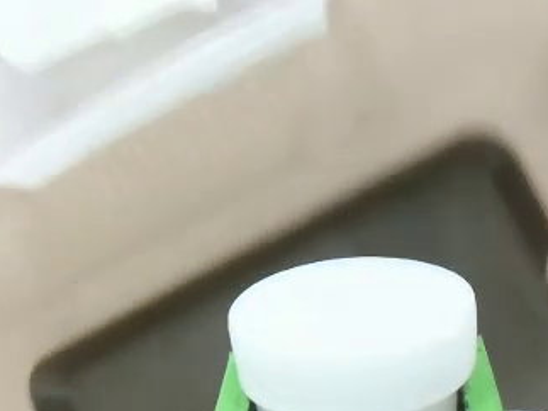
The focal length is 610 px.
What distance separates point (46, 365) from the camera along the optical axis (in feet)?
1.390

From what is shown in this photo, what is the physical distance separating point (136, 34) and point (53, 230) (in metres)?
0.168

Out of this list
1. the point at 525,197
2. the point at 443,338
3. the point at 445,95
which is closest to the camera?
the point at 443,338

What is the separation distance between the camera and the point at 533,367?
1.253ft

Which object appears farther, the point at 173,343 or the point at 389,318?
the point at 173,343

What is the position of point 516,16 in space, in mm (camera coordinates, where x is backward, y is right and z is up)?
(-421, 178, 145)

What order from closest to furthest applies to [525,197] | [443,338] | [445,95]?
[443,338] → [525,197] → [445,95]

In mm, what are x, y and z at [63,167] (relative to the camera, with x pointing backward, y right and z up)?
(-467, -167, 31)

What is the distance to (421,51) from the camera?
0.431 meters

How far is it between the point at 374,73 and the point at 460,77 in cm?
6.3

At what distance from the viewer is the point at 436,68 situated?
427mm

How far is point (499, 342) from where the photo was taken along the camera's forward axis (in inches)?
15.34

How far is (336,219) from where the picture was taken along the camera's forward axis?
422mm

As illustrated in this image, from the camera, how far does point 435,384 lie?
109 millimetres

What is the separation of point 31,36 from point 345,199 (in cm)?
25.8

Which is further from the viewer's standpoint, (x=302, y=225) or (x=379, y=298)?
(x=302, y=225)

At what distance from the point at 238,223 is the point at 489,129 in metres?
0.191

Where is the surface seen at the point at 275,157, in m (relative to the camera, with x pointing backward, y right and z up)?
(-0.441, 0.001, 0.035)

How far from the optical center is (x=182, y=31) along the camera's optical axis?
0.469 m

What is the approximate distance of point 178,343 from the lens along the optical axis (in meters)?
0.432

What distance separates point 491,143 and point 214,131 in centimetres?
19.9

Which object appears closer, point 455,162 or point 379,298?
point 379,298

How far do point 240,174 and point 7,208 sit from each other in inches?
7.97
